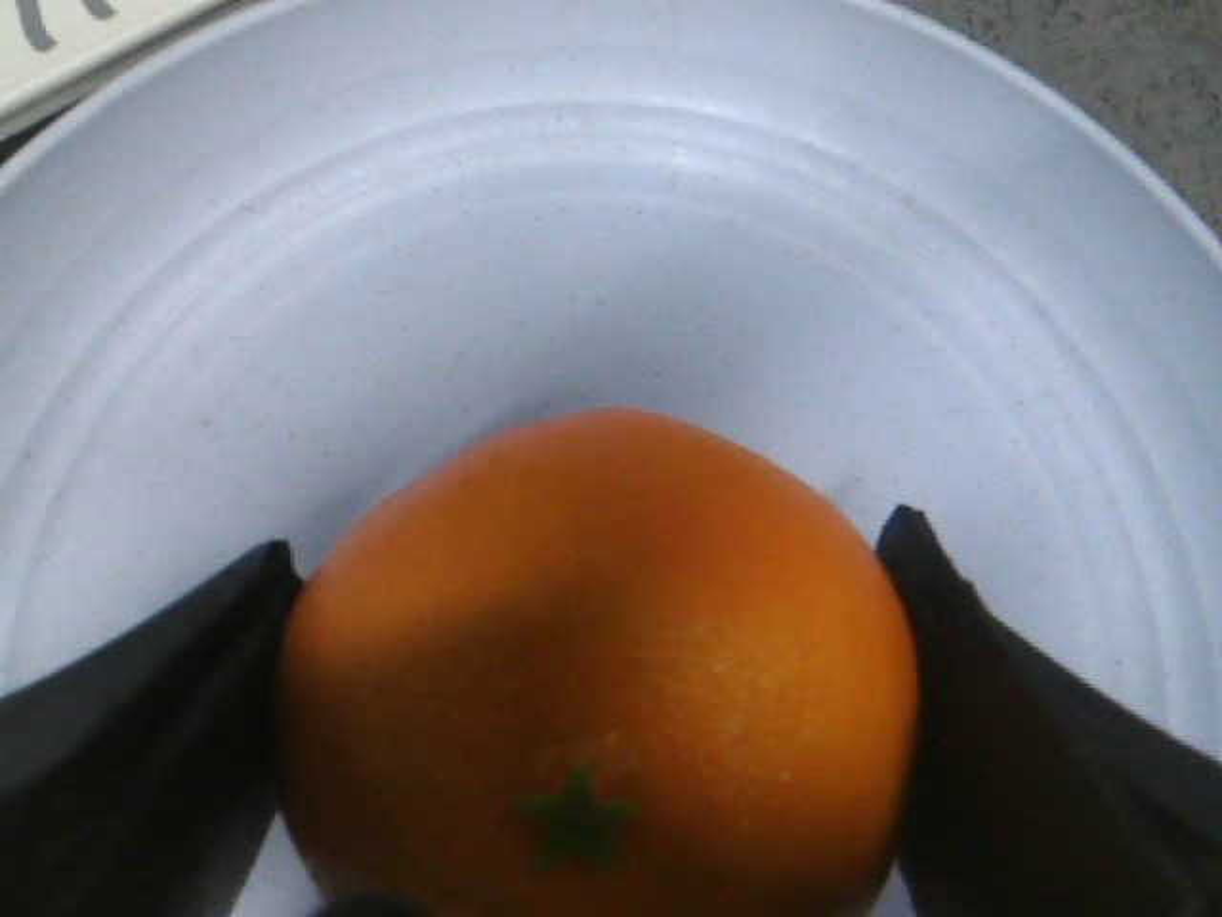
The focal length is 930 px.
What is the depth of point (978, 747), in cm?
8.7
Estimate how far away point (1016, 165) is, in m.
0.158
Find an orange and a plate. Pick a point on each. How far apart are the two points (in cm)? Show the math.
Orange: at (600, 669), depth ≈ 8.2 cm
Plate: at (354, 237), depth ≈ 16.6 cm
Offset in the image plane ≈ 7.0 cm
Depth offset = 16.6 − 8.2 = 8.4 cm
Total distance = √(offset in the image plane² + depth offset²) = √(7.0² + 8.4²) = 10.9 cm
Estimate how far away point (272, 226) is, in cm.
16.2
